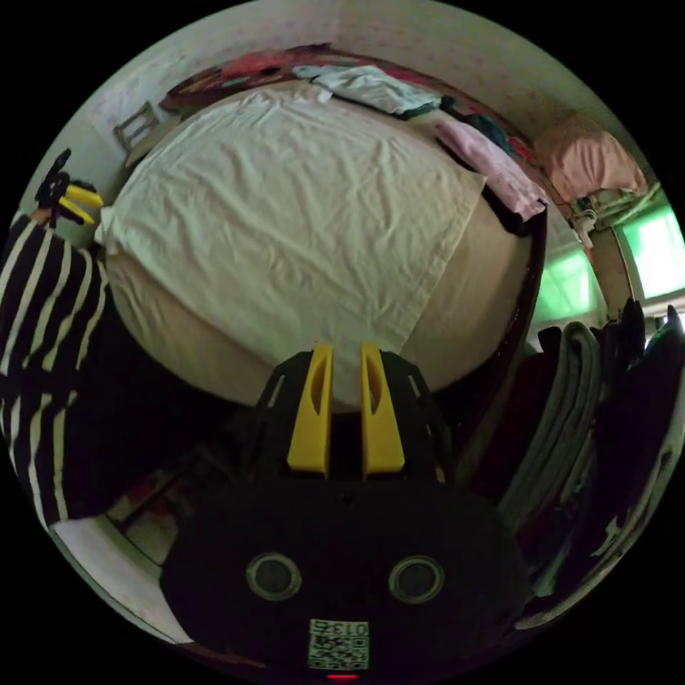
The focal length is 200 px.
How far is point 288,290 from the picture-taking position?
9.45 inches

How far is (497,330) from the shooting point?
27.4cm

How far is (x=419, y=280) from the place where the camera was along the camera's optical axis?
0.26 metres

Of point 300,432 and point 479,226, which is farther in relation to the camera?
point 479,226

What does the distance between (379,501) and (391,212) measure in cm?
33.9

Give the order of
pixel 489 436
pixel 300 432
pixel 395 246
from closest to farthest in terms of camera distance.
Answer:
pixel 300 432, pixel 489 436, pixel 395 246

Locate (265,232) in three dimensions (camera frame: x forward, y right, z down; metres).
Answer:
(0.239, -0.111, -0.161)

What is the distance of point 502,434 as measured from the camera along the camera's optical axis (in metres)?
0.19

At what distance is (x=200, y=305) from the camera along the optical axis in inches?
8.92

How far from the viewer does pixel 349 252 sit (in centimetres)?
24.9

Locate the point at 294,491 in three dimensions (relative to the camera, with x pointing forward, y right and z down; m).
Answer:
(0.046, -0.014, 0.040)

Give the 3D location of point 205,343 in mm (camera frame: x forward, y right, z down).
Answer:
(227, -184, -7)

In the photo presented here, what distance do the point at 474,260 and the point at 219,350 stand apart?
1.354 feet

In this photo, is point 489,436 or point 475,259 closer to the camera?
point 489,436

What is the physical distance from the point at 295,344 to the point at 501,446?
0.29 metres

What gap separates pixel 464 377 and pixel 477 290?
0.14 metres

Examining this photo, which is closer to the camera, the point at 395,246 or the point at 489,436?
the point at 489,436

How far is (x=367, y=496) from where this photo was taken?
4.6 cm

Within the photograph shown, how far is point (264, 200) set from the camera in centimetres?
24.3

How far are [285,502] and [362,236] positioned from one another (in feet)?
0.95

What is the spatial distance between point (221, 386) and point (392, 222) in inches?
13.16

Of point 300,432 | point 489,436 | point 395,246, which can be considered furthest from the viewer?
point 395,246

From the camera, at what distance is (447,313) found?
264 millimetres
